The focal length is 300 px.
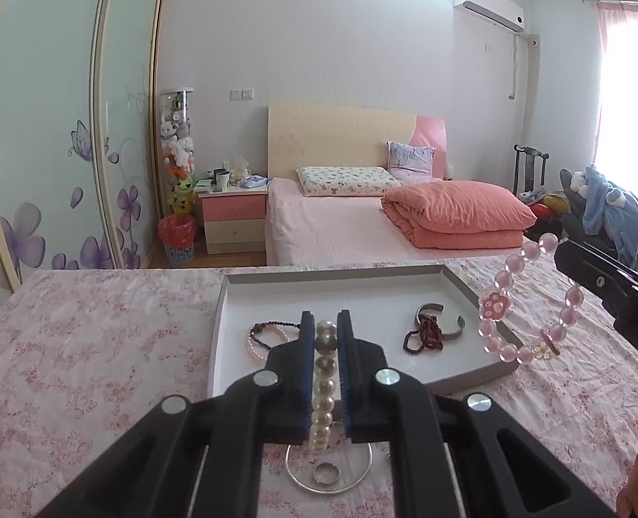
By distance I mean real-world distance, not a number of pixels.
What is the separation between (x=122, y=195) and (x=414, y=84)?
2.302m

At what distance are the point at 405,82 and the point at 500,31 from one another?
138.4cm

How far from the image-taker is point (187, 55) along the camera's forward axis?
5.412 feet

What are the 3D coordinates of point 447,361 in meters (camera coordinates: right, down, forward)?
(0.143, 0.116, 0.298)

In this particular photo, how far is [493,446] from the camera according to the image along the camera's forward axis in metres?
0.046

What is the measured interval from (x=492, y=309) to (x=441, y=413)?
14.3 cm

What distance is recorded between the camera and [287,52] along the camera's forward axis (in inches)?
70.85

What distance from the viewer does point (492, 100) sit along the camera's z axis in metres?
2.232

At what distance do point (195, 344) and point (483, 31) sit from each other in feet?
10.582

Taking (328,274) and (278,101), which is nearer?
(328,274)

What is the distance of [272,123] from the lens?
1.974 meters

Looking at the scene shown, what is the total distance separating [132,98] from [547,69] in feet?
11.832

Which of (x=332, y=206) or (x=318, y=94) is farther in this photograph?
(x=318, y=94)

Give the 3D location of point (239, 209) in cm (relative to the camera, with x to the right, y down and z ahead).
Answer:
(-52.9, -32.5, 192.1)

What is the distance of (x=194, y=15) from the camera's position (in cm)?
150.0

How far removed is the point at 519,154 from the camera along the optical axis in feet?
6.988

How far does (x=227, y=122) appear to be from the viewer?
1966mm

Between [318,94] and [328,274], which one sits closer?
[328,274]

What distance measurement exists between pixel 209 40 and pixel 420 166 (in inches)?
74.49

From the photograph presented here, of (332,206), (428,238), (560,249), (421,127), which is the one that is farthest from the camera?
(421,127)

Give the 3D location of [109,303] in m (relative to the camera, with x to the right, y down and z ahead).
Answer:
(-0.301, 0.067, 0.349)

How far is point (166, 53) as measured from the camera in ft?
5.239

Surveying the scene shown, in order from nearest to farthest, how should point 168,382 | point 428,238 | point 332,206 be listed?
point 168,382, point 428,238, point 332,206
